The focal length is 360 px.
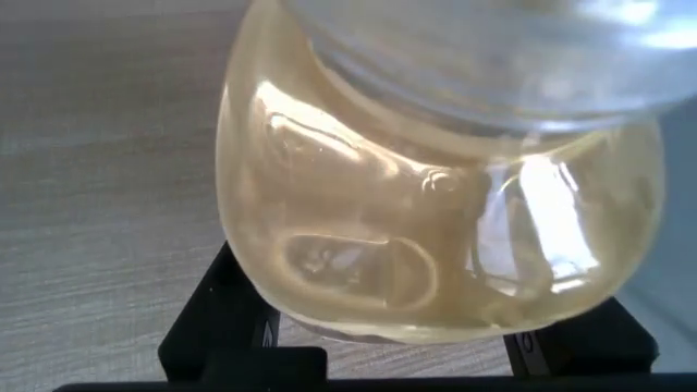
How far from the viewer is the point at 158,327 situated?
7.58 inches

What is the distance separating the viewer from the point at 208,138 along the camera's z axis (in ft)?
0.835
